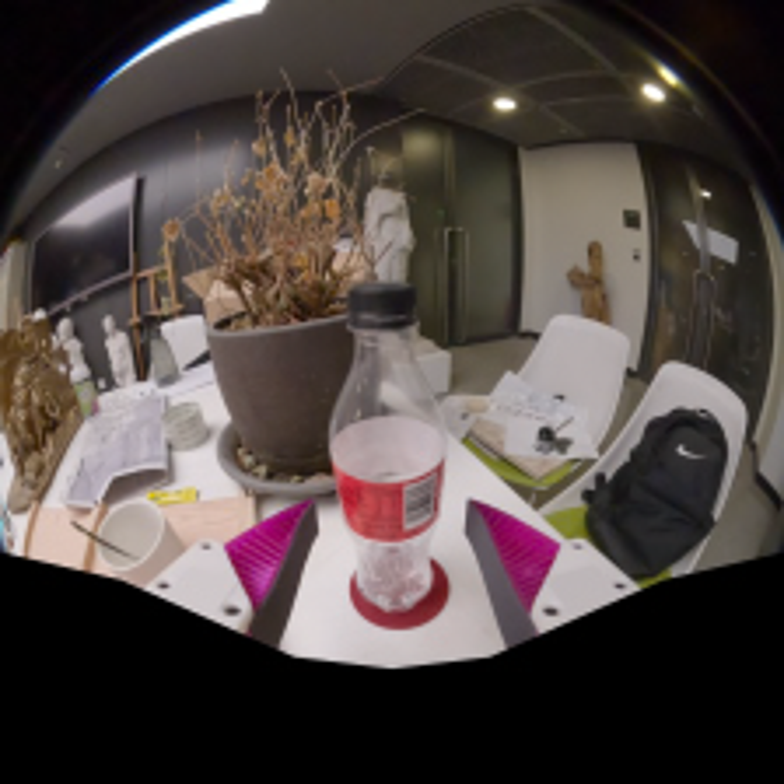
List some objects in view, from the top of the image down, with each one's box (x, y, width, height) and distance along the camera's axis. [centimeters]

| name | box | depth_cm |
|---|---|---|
| white statue | [364, 186, 52, 98] | 176.2 |
| wooden sculpture | [567, 242, 42, 84] | 247.5 |
| clear plastic bottle | [329, 284, 119, 328] | 13.0 |
| white chair | [161, 315, 45, 56] | 132.7 |
| white chair | [518, 315, 112, 133] | 97.5 |
| red round coaster | [350, 560, 98, 70] | 21.5 |

